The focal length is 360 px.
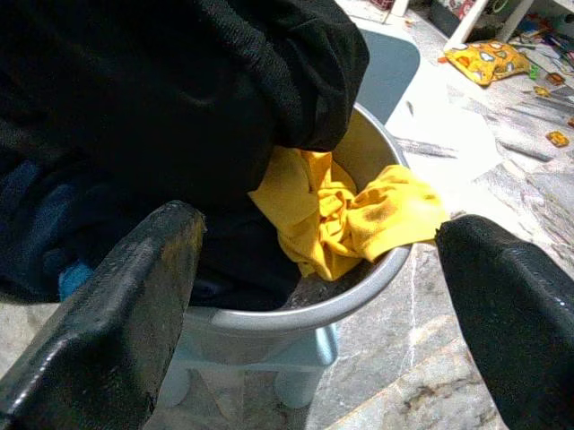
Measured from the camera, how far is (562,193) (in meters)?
1.318

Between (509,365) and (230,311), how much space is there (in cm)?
21.9

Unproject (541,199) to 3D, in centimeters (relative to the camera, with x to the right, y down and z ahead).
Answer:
(89.9, -4.7, 127.7)

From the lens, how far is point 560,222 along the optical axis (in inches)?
48.26

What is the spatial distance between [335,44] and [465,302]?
17.9 cm

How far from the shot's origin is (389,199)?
34.9cm

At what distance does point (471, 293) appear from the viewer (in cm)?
8.6

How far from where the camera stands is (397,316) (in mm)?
926

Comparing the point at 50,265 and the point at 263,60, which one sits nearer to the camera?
the point at 263,60

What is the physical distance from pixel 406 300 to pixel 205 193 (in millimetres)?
856

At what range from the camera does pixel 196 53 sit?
0.175 m

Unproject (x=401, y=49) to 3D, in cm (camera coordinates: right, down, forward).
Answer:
(14.6, -20.8, 46.1)

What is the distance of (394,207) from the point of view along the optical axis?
0.341 meters

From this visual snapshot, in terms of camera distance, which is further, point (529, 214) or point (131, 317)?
point (529, 214)

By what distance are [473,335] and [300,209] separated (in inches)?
9.20

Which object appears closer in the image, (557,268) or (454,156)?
(557,268)

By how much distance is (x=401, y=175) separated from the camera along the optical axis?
0.367 meters
